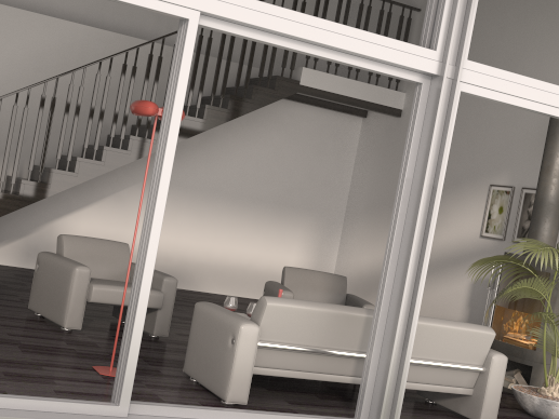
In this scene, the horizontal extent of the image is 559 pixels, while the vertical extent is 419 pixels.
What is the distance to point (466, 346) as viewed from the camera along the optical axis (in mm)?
6624

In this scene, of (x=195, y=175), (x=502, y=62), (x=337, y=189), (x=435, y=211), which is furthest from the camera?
(x=337, y=189)

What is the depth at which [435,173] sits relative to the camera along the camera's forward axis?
228 inches

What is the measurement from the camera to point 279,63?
45.1 ft

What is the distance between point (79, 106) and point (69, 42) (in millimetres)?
1263

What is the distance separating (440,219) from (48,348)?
5.73m

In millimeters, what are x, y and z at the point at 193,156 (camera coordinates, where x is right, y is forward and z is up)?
(-1105, 12251, 682)

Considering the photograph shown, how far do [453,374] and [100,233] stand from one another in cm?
625

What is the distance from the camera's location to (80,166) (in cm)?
1067

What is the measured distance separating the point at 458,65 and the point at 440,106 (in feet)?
0.92

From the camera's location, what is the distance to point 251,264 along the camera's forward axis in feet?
41.7

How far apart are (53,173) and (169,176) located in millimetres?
5781

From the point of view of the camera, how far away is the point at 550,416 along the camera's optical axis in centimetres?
741

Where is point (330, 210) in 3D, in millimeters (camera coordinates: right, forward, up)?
(697, 13146, -9)

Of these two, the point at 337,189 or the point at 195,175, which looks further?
the point at 337,189

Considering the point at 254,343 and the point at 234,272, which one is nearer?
the point at 254,343

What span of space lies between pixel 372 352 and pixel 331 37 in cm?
190

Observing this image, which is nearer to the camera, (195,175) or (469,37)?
(469,37)

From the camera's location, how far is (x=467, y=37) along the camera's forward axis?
18.9 feet

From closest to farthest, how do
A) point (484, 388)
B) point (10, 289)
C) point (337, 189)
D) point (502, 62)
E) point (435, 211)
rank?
point (435, 211) → point (484, 388) → point (10, 289) → point (502, 62) → point (337, 189)

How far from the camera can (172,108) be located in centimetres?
508

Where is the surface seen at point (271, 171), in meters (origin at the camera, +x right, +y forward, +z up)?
(-0.10, 12.73, 0.51)

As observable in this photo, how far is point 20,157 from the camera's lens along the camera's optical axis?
1135cm
